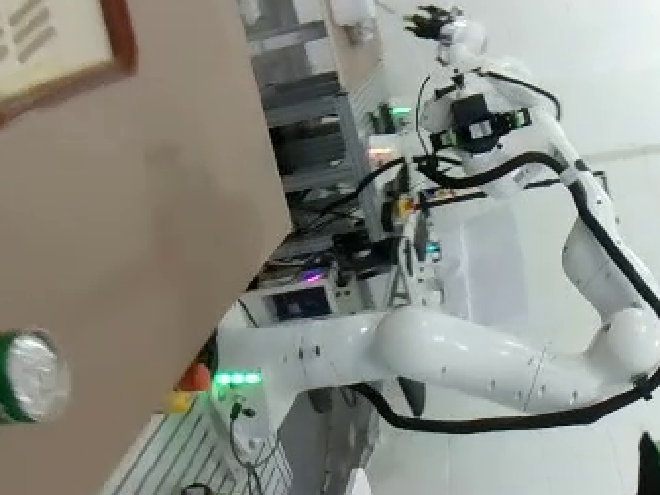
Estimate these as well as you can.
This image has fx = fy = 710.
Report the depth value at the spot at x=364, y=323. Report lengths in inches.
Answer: about 43.8 inches
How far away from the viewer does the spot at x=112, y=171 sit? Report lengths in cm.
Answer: about 72.5 centimetres
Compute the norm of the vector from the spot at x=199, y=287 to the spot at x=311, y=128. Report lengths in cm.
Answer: about 231.2 centimetres
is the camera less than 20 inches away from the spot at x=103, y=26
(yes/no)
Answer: yes
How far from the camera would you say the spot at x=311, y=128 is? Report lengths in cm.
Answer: about 311.5 centimetres
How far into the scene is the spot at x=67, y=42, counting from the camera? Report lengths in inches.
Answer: about 14.8 inches
